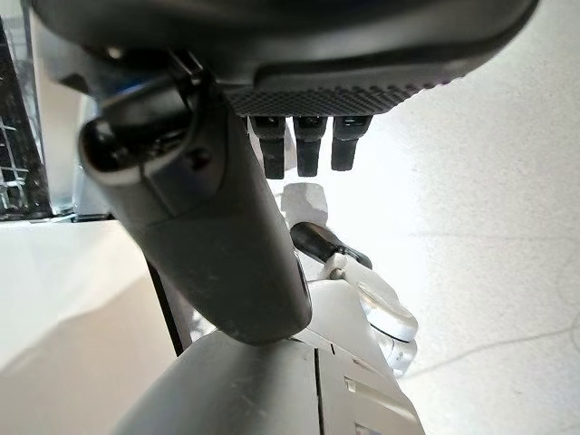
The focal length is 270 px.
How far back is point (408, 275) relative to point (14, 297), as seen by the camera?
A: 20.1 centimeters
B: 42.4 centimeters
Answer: A
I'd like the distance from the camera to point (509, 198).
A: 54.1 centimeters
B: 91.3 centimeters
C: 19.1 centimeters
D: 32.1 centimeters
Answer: A
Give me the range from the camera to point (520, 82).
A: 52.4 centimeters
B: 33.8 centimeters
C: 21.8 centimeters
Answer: A
